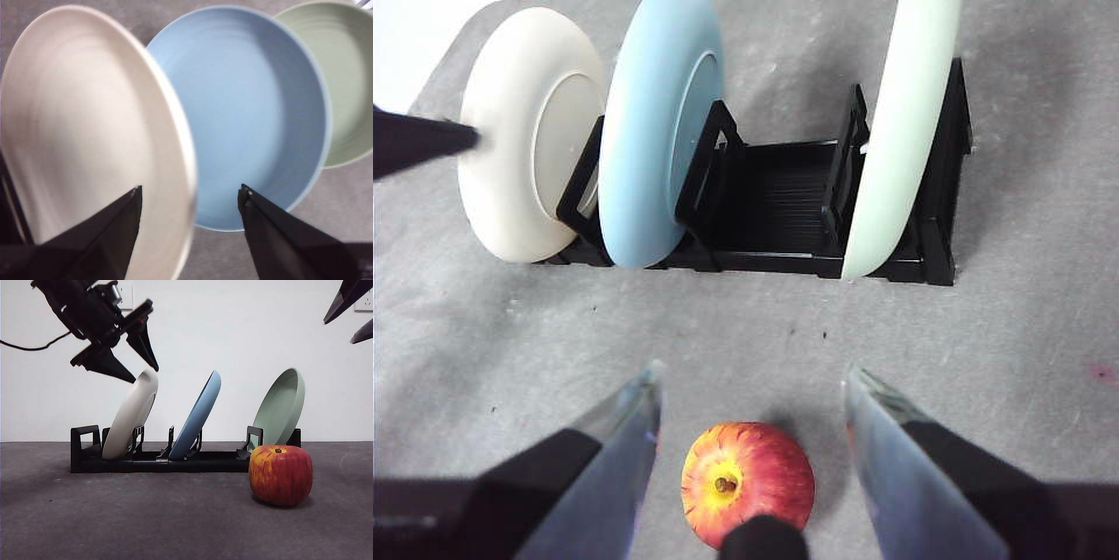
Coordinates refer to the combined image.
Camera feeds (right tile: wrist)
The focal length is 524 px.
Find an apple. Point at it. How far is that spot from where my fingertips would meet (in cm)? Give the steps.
Where the fingertips would meet: at (754, 379), depth ≈ 13.4 cm
Apple: at (747, 478), depth ≈ 27.1 cm
Ahead = object depth − fingertip depth = 27.1 − 13.4 = 13.7 cm
Right of the fingertips ≈ -0.4 cm
Down from the fingertips ≈ 7.7 cm
Straight-line distance = √(ahead² + right² + down²) = √(13.7² + (-0.4)² + 7.7²) = 15.7 cm
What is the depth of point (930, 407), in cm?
31.2
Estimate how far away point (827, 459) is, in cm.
32.4
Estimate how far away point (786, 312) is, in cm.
38.2
